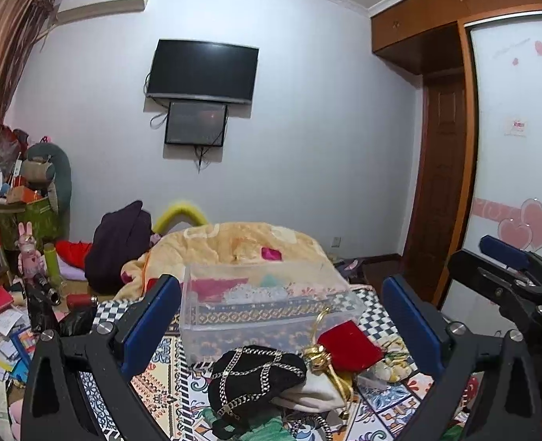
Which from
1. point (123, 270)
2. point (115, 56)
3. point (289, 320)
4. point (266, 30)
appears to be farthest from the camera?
point (266, 30)

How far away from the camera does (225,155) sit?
64.01 inches

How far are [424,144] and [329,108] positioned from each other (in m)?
1.127

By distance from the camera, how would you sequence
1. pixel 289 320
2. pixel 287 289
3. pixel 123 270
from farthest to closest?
pixel 123 270 > pixel 287 289 > pixel 289 320

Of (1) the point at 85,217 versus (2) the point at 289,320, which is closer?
(2) the point at 289,320

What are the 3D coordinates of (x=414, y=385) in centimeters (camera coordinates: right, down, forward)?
(19.7, 23.6, 23.6)

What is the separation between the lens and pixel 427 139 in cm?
196.4

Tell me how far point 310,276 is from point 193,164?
1.364 metres

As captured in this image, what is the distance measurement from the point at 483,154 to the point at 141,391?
166.8cm

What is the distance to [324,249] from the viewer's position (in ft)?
6.850

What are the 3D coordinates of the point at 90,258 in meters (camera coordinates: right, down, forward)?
(-0.688, 0.152, 0.726)

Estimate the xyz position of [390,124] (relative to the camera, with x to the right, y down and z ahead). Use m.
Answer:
(1.139, -0.902, 1.974)

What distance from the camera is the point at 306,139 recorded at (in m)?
1.766

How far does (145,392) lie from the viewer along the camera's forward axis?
21.0 cm

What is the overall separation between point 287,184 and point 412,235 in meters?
1.473

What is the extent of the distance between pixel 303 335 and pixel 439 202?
2207 millimetres

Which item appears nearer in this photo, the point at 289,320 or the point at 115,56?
the point at 289,320

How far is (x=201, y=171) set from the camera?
63.27 inches

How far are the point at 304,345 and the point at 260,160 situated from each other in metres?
1.530

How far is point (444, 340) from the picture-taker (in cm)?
6.0

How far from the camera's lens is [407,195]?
2255 millimetres

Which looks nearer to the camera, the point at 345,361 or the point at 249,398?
the point at 249,398

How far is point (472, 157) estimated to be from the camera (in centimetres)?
98.8
